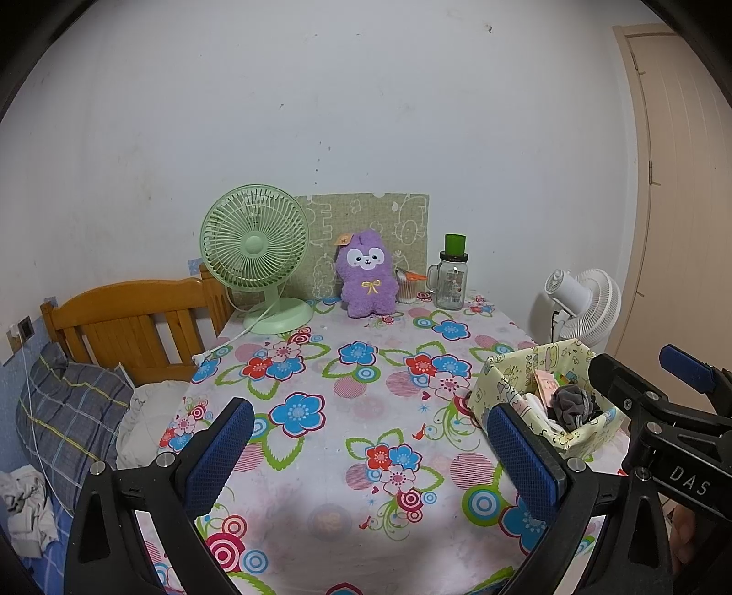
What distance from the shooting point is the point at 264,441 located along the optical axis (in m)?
0.335

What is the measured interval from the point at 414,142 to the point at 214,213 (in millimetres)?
522

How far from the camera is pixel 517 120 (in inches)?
24.07

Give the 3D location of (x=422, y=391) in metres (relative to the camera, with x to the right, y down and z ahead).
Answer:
(0.083, 0.112, 0.428)

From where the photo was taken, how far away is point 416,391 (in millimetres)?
428

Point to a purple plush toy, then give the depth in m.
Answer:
[366, 277], 0.646 m

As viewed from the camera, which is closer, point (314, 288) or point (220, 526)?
point (220, 526)

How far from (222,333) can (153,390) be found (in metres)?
0.246

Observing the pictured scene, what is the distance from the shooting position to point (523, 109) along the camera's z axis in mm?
593

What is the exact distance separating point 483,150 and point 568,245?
48.8 cm

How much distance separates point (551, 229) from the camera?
788 millimetres

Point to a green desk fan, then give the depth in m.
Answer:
[256, 252], 0.475 m

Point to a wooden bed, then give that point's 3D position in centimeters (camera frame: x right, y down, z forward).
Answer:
[128,325], at (-77.0, 1.8, 65.8)

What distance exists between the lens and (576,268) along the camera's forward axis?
0.871 meters

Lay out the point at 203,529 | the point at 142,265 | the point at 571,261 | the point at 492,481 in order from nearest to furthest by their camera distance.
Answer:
the point at 203,529 → the point at 492,481 → the point at 142,265 → the point at 571,261

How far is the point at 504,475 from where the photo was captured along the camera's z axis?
0.899 feet

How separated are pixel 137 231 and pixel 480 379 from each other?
91.9cm

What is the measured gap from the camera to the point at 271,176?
61.4 cm

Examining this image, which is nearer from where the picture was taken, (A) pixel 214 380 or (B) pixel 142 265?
(A) pixel 214 380

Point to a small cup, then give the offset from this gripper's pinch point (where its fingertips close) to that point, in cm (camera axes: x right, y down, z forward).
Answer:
(406, 289), offset (9.6, -11.4, 58.7)

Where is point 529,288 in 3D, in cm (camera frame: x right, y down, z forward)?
(56.5, -11.2, 87.6)

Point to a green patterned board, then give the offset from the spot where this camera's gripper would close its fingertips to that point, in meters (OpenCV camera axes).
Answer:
(380, 220), offset (0.030, -0.297, 0.582)
